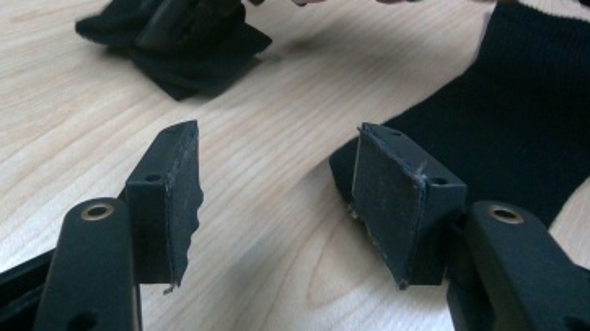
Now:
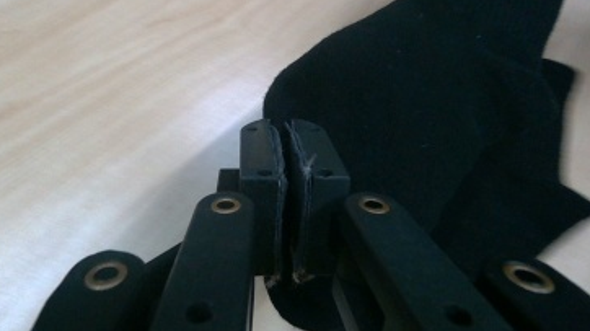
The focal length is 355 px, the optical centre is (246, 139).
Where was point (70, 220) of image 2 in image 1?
[75, 101]
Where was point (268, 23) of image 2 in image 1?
out of view
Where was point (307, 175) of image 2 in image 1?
on the gripper
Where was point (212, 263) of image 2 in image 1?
on the gripper
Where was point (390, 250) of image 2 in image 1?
on the gripper
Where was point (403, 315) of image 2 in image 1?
on the gripper
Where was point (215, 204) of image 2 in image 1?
on the gripper
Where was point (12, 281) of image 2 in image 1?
[5, 143]
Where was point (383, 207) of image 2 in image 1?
on the gripper
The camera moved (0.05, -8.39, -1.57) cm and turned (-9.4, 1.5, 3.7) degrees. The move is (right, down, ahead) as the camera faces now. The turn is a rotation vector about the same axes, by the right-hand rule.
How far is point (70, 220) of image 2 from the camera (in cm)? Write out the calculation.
Match in image 1: (75, 101)
Lens distortion: small
With the camera's turn undone = (75, 101) rotated by (9.4, -1.5, -3.7) degrees = (54, 52)
Disparity in y = 52 - 220 = -168 px
Pixels from centre = 52 - 139 = -87 px
Depth = (focal length * move down - pixels from centre * move ahead) / disparity = (355 * (-8.39) - (-87) * (-1.57)) / (-168) = (-2978.45 - 136.59) / (-168) = -3115.04 / (-168) = 18.5 cm
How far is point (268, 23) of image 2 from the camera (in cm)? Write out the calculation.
Match in image 1: out of view, so can't triangulate
Depth by eye: about 27.3 cm
